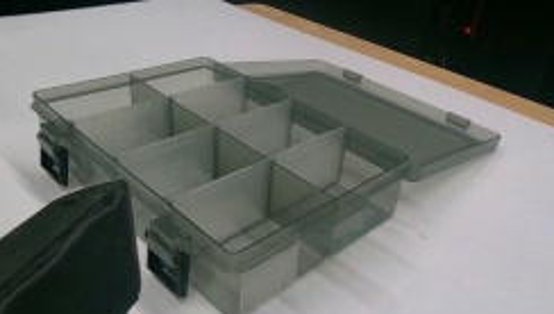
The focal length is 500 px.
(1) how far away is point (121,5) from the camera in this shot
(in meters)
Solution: 0.645 m
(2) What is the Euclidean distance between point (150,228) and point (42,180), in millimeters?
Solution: 117 mm
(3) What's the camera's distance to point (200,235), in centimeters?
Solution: 20.6 cm
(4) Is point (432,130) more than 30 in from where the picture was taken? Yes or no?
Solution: no
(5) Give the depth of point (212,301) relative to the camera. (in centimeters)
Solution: 22.6 cm
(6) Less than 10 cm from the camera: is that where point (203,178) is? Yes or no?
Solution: no
